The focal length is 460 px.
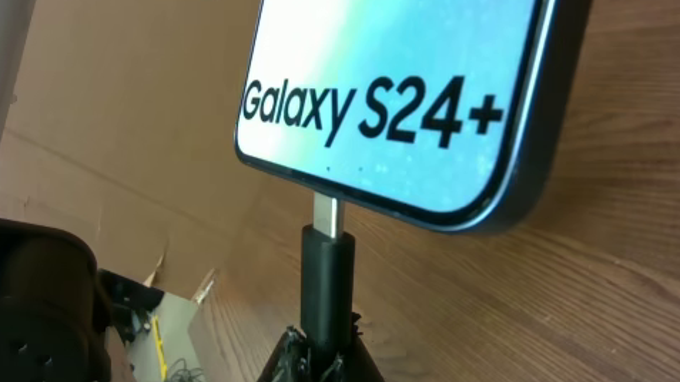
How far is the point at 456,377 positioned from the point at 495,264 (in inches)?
4.22

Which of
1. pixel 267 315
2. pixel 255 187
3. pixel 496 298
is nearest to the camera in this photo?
pixel 496 298

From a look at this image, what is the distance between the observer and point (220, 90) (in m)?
0.837

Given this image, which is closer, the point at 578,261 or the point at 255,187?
the point at 578,261

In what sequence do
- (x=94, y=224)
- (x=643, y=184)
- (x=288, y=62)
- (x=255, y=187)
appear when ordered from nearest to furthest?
(x=288, y=62), (x=643, y=184), (x=94, y=224), (x=255, y=187)

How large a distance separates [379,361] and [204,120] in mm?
547

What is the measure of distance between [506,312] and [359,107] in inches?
15.02

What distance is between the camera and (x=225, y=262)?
35.63 inches

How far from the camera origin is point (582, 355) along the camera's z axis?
1.115 ft

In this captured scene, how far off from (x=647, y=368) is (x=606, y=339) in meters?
0.031

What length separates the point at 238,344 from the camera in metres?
0.725

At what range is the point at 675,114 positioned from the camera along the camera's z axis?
1.205ft

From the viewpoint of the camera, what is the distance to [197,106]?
823 millimetres

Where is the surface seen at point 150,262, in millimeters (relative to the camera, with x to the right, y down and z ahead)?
(-346, 131, 839)

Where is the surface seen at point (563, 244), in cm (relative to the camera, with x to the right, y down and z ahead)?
(18.8, 4.5, 39.0)

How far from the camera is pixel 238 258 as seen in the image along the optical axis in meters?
0.866

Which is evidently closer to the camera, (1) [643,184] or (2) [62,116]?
(1) [643,184]

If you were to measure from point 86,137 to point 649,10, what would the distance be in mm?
775

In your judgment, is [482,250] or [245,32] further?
[245,32]

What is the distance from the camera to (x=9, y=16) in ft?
0.599

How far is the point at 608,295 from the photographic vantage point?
0.346 metres

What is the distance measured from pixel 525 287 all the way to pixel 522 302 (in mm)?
14

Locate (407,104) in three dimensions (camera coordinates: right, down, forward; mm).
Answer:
(9, -11, 60)
